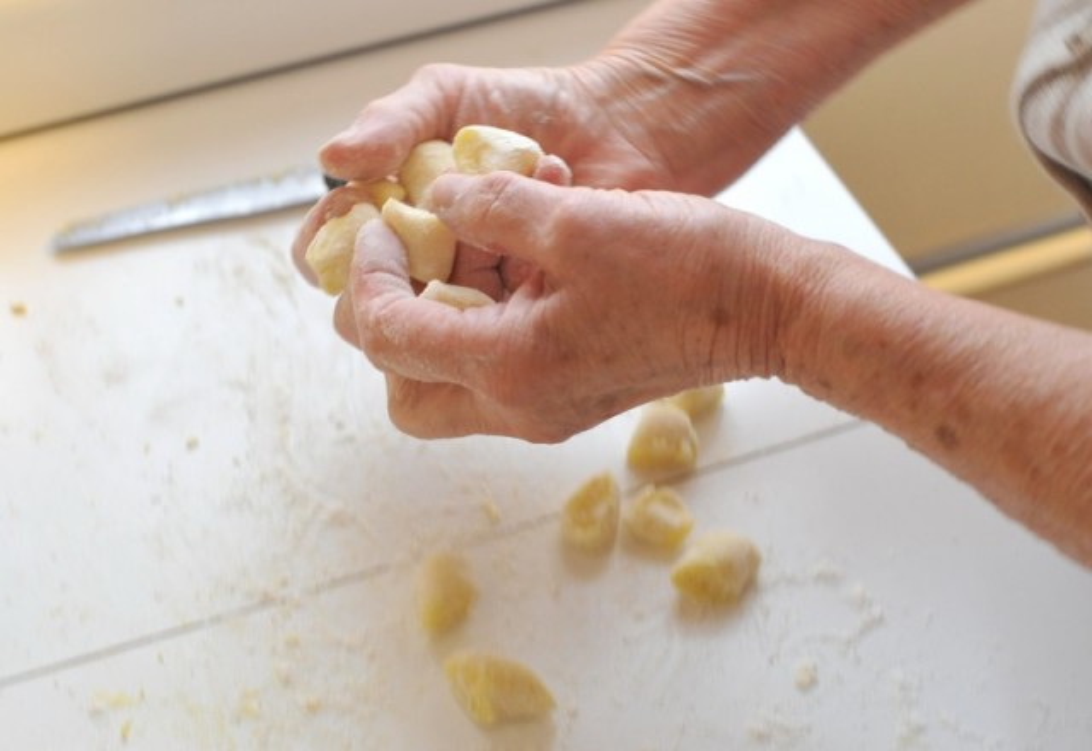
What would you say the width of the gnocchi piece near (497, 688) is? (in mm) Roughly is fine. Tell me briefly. Around 21 mm, I'd say.
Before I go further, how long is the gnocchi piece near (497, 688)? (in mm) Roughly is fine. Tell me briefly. Around 33 mm, longest side.
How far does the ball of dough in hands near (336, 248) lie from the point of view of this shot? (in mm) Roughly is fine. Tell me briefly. 522 mm.
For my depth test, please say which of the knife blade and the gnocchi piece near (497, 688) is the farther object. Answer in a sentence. The knife blade sits farther back.
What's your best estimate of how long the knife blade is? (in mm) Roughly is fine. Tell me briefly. Around 108 mm, longest side.
